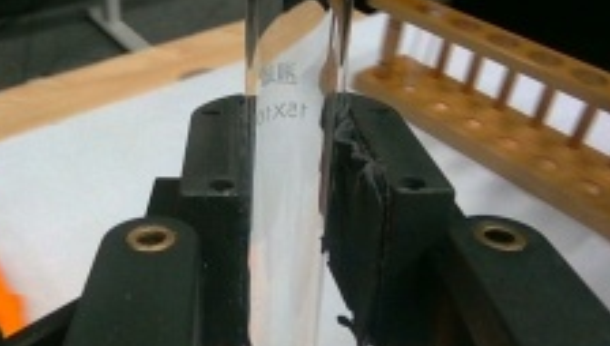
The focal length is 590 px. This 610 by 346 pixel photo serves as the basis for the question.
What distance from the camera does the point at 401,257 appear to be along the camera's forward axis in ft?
0.258

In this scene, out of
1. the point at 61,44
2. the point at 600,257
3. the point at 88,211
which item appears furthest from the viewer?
the point at 61,44

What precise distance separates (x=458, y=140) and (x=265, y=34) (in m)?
0.399

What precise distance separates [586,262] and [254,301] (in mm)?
337

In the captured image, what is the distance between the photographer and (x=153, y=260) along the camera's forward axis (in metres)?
0.067

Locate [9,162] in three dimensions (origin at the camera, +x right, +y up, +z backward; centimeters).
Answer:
(-19.9, 0.7, -37.7)

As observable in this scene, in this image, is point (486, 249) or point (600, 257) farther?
point (600, 257)

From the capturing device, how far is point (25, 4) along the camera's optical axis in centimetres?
193.9

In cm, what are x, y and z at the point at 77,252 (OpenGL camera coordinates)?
(-12.9, -4.5, -32.7)

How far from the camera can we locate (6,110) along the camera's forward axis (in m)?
0.456

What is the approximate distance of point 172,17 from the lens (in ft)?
6.592

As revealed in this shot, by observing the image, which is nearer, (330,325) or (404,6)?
(330,325)

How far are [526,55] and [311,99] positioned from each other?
14.13 inches

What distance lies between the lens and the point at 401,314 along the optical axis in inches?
3.28

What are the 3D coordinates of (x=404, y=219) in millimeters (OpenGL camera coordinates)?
(12, -6, -76)

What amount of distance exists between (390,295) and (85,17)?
2.062 metres

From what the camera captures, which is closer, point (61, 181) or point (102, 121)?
point (61, 181)

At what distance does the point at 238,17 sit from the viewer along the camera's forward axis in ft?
6.781

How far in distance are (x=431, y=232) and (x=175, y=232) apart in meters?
0.032

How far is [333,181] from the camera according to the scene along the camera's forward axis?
0.303ft

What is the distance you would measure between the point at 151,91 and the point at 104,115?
50mm

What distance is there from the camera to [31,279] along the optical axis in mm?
307

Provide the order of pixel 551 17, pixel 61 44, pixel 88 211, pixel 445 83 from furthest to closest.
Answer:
pixel 61 44
pixel 551 17
pixel 445 83
pixel 88 211
